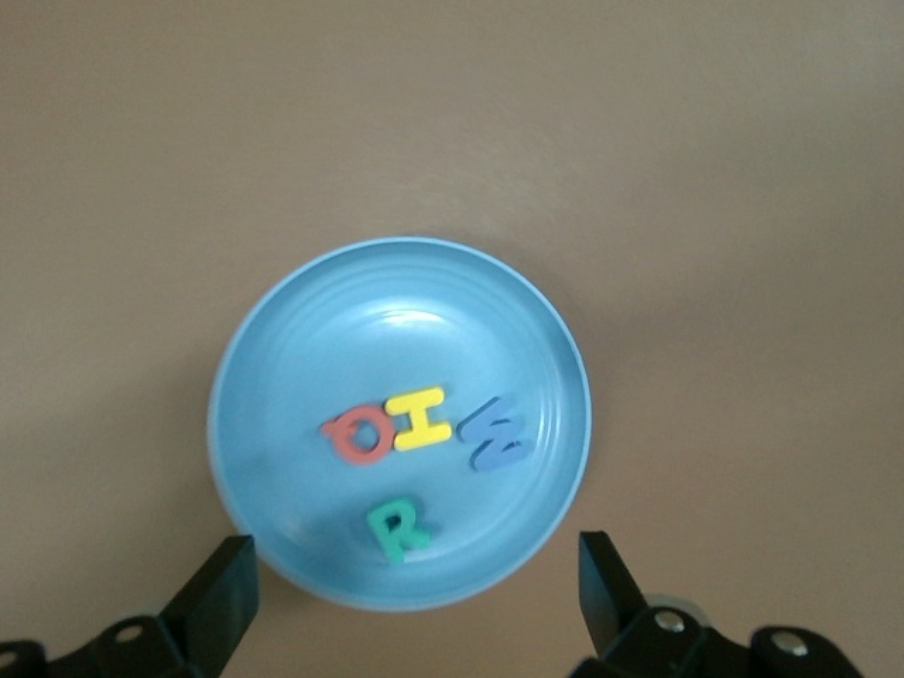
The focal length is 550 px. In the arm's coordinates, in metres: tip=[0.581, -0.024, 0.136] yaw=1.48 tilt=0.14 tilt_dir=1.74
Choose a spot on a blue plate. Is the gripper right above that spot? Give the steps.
Blue plate: at (396, 318)
Spot straight below the gripper: (399, 432)
Error right in the image ≈ -0.001 m
Error up in the image ≈ 0.061 m
Image right, in the arm's axes = (cos(yaw), sin(yaw)) = (cos(1.48), sin(1.48)) = (0.091, 0.996)
Image up, in the arm's axes = (-sin(yaw), cos(yaw)) = (-0.996, 0.091)
Move = error right · image right + error up · image up = -0.001 · (0.091, 0.996) + 0.061 · (-0.996, 0.091) = (-0.061, 0.005) m
Goal = tip + move = (0.581, -0.024) + (-0.061, 0.005) = (0.520, -0.019) m
Distance to move = √((-0.061)² + 0.005²) = 0.061 m
Lined up (within 0.02 m)? 0.061 ≥ 0.02, so no
